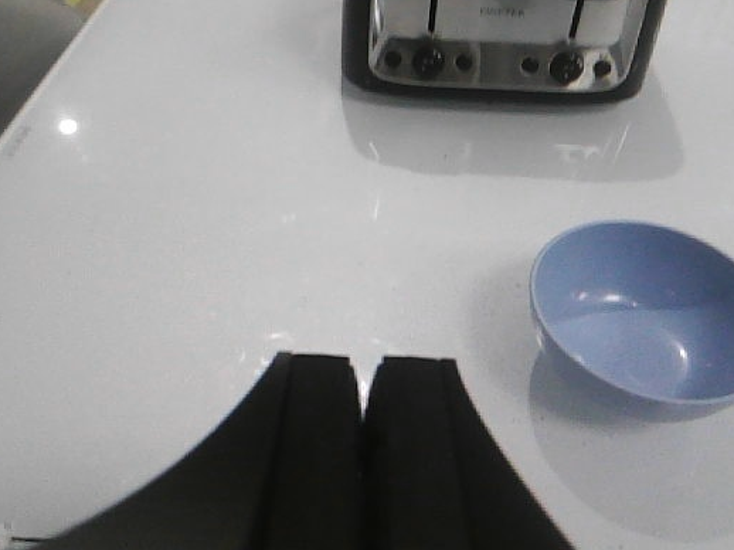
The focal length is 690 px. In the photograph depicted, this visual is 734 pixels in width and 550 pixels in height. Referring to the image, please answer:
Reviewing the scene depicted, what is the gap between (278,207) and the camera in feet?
1.72

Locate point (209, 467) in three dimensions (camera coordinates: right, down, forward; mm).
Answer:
(-18, 22, 81)

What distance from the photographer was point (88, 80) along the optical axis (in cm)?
64.1

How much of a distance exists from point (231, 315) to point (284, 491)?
0.38 meters

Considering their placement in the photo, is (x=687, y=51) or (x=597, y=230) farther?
(x=687, y=51)

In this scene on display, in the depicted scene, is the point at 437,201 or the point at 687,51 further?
the point at 687,51

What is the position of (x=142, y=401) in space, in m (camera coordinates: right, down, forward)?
(-0.131, 0.073, 0.409)

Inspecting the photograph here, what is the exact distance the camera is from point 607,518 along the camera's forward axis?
14.43 inches

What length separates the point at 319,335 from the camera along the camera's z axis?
0.44 m

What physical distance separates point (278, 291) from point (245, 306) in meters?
0.02

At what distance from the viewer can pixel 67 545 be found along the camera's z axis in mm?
65

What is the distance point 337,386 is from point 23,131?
57.6cm

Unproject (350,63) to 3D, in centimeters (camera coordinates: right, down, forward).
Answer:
(-1.4, -18.6, 60.2)

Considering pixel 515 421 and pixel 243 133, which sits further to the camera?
pixel 243 133

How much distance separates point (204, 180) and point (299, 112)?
11.7cm

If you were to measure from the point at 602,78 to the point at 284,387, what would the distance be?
21.85 inches

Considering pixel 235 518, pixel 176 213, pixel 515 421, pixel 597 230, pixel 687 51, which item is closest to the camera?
pixel 235 518

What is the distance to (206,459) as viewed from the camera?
0.08 meters

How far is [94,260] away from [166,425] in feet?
0.49

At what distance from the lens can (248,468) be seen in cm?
8.1

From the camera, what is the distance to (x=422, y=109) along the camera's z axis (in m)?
0.62

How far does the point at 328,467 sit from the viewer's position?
0.09 metres

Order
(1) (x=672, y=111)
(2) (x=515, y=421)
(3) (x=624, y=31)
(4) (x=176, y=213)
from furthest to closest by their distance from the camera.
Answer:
1. (1) (x=672, y=111)
2. (3) (x=624, y=31)
3. (4) (x=176, y=213)
4. (2) (x=515, y=421)
